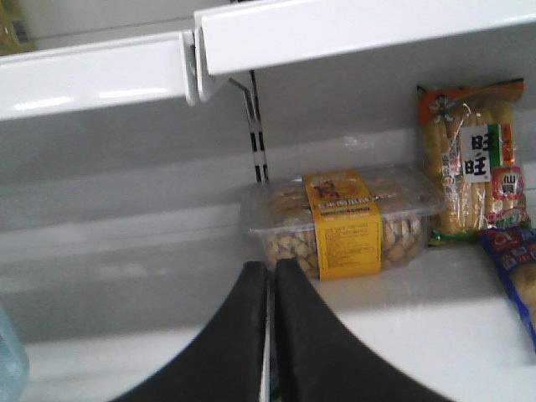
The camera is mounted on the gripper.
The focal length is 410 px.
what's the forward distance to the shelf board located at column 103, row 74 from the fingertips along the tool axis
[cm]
12.4 centimetres.
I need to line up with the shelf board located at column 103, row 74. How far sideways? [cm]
Looks like 8.5 centimetres to the left.
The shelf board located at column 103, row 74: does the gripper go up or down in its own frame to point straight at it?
The gripper should go up.
